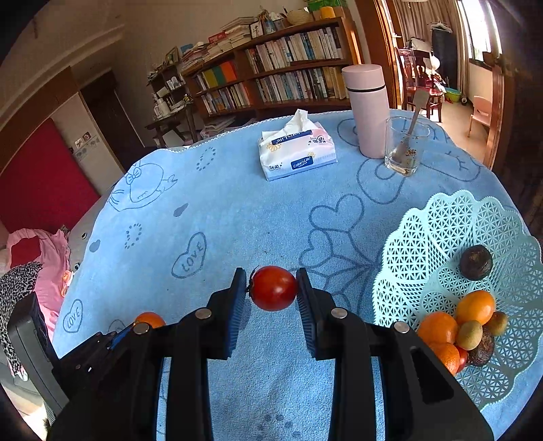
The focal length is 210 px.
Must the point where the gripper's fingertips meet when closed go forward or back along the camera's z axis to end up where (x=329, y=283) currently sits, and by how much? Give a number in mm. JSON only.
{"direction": "forward", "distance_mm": 80}

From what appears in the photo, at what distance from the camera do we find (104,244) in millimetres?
341

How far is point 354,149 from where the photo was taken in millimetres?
355

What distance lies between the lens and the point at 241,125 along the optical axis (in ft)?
5.987

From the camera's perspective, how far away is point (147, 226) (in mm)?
379

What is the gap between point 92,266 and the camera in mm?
305

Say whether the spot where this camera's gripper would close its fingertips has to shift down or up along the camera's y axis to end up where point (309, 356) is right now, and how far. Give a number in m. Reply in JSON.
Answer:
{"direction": "down", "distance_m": 0.089}

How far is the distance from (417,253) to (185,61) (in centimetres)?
219.4

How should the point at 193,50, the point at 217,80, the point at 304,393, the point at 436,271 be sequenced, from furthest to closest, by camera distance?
the point at 217,80
the point at 193,50
the point at 436,271
the point at 304,393

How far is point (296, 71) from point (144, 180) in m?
1.191

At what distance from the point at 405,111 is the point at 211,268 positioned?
528 mm

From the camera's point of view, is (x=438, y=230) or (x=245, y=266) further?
(x=245, y=266)

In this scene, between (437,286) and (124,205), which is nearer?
(437,286)

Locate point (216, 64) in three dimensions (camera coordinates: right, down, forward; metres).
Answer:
(-0.457, -1.365, 1.379)

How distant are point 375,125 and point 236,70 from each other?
1.582 metres

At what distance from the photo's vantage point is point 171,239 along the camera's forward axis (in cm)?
33.3

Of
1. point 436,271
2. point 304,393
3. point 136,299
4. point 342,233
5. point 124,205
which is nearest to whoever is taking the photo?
point 304,393

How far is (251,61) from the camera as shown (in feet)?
3.938

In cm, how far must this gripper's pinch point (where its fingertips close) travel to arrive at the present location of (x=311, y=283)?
10.1

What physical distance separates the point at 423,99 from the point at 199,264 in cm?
43.6

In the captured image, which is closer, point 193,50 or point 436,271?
point 436,271

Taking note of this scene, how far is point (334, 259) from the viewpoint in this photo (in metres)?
0.224

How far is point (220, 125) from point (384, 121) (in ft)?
6.176

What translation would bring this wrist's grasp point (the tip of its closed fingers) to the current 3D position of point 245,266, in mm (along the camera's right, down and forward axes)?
(-31, 18, 129)

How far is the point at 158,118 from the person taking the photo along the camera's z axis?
2.217 m

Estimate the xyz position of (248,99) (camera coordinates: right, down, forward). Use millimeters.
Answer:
(-169, -1011, 1506)

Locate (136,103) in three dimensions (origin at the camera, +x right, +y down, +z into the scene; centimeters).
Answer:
(-247.4, -223.4, 285.8)
